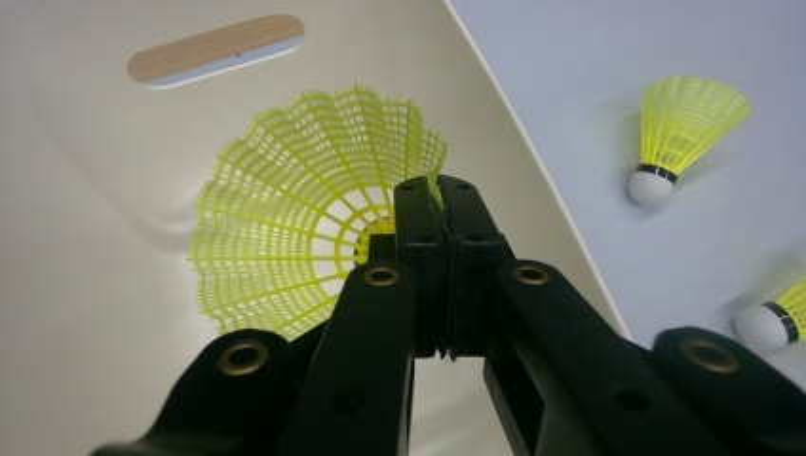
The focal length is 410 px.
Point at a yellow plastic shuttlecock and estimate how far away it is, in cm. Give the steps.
Pixel: (694, 109)
Edges: (643, 103), (696, 156)
Apparent span = sqrt((696 - 643)^2 + (156 - 103)^2) = 75 px
Real span ≈ 5.1 cm
Distance = focal length * real span / apparent span = 410 * 5.1 / 75 = 27.9 cm
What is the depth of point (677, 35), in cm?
34.7
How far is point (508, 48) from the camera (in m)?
0.332
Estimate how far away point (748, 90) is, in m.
0.334
